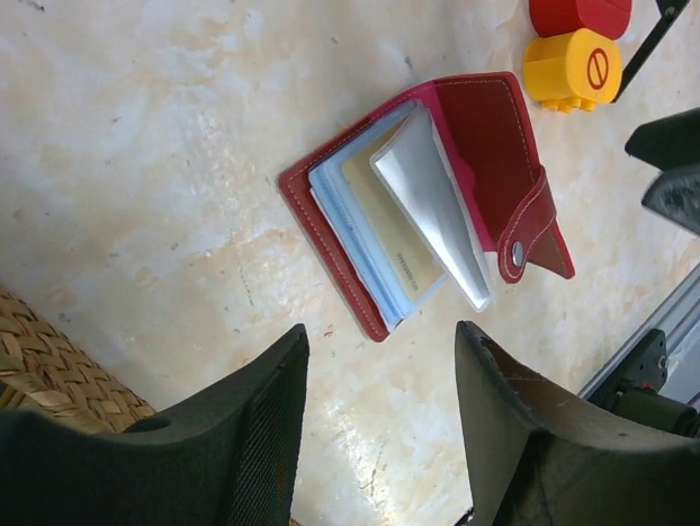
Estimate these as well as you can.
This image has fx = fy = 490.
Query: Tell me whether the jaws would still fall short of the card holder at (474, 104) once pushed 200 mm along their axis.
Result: no
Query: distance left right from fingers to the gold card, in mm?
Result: right: 17
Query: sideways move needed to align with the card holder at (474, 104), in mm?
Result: right: 41
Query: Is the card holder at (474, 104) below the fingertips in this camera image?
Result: no
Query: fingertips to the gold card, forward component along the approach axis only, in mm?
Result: 87
